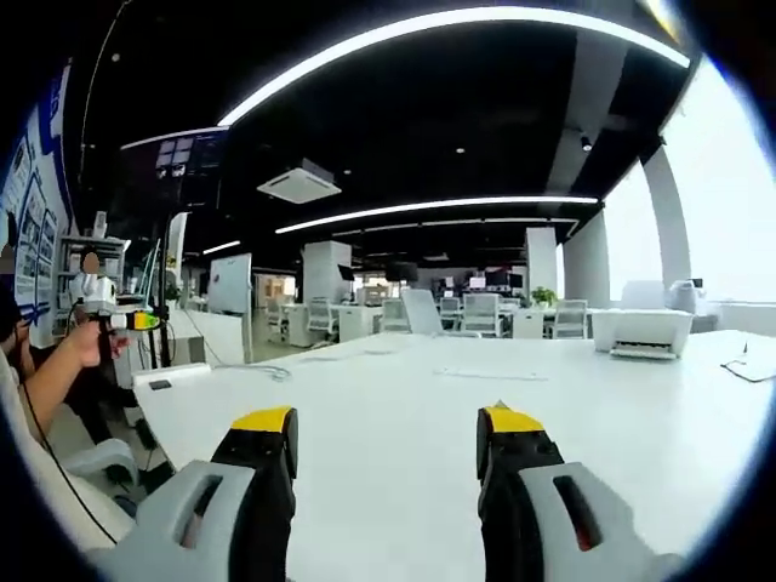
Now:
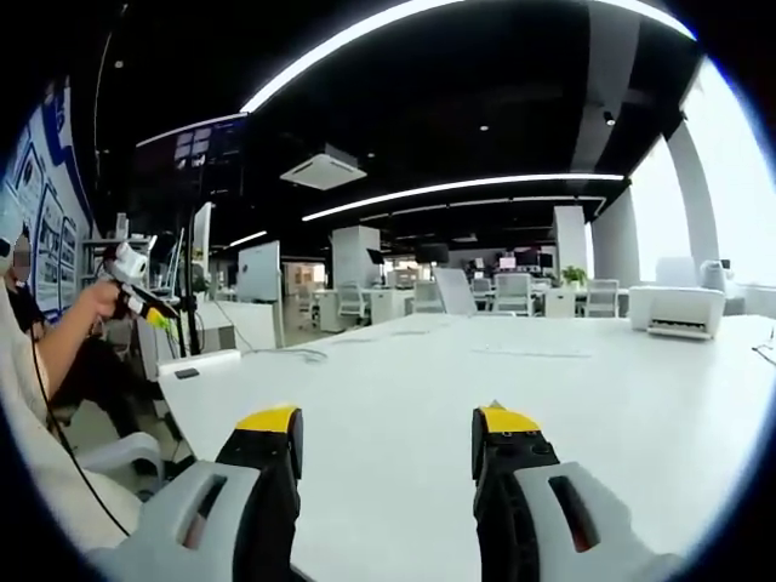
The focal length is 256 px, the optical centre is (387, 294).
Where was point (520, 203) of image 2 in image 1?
[492, 224]
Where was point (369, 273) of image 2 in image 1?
[338, 289]
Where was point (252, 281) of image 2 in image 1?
[223, 292]
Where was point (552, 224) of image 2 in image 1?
[523, 245]
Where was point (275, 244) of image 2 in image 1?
[247, 256]
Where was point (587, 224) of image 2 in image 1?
[559, 246]
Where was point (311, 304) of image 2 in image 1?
[280, 318]
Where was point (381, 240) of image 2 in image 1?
[352, 256]
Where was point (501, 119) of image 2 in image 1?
[478, 142]
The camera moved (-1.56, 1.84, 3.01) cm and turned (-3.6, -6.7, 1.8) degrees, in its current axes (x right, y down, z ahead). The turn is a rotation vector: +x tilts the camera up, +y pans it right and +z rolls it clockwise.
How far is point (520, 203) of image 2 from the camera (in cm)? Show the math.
Same point in image 1: (492, 224)
Lens distortion: too large to triangulate
Depth ~ 456.3 cm
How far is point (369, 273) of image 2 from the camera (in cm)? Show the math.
Same point in image 1: (338, 289)
Lens distortion: small
Corrected for the turn = (338, 289) rotated by (3.6, 6.7, -1.8) degrees = (368, 274)
Disparity in x = 368 - 369 = -1 px, too small to triangulate
Depth ~ 505.3 cm
